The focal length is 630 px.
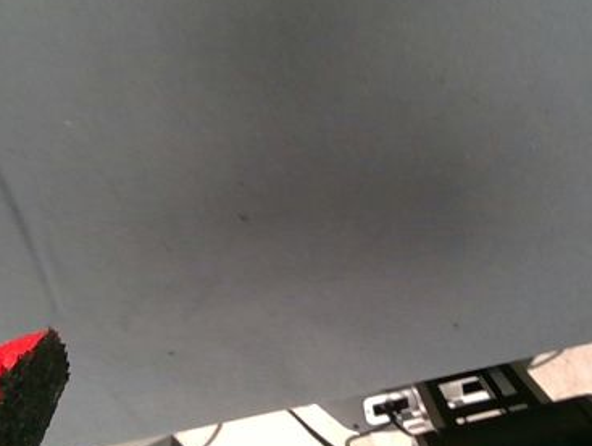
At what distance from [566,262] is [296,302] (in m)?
0.103

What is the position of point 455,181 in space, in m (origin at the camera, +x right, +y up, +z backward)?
(0.054, 0.014, -0.210)

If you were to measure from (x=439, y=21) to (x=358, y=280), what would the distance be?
0.092 meters

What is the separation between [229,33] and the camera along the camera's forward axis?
0.591 feet

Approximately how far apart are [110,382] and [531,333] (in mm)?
163

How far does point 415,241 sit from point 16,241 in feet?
0.436

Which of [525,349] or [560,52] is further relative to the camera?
[525,349]

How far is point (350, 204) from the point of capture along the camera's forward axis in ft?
0.690

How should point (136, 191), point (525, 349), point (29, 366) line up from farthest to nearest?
point (525, 349) → point (136, 191) → point (29, 366)

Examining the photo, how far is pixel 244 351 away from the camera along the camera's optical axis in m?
0.235

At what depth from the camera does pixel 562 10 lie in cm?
18.6

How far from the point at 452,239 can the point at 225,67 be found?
0.099m

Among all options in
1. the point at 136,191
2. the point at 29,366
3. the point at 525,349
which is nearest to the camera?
the point at 29,366

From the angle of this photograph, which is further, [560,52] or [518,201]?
[518,201]

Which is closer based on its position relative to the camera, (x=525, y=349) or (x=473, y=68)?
(x=473, y=68)

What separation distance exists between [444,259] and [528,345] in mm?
58

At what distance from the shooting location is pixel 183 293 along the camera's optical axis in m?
0.220

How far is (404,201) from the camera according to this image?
212 mm

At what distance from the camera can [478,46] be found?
18.9 cm

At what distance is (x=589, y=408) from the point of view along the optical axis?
53.1 cm

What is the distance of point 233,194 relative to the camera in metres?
0.204

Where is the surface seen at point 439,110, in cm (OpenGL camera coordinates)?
(4.6, 3.6, -19.8)

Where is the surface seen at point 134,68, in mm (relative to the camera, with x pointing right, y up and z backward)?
(-47, 45, -182)
